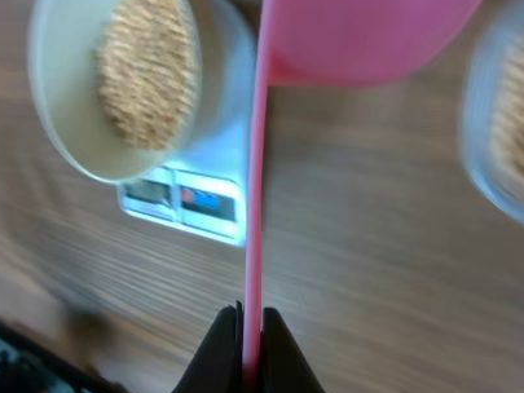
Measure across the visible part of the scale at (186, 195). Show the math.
Physical size ~ 20.0 cm
Edges: (177, 227), (239, 14)
Size in the image = sqrt((239 - 177)**2 + (227 - 14)**2) = 222 px
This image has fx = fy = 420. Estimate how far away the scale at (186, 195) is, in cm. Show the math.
Distance = focal length * physical size / size in the image = 420 * 20.0 / 222 = 37.8 cm
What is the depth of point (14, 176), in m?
0.57
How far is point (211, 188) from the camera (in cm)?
36.8
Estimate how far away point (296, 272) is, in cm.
36.0
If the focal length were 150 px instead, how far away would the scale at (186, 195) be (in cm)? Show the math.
Distance = focal length * physical size / size in the image = 150 * 20.0 / 222 = 13.5 cm
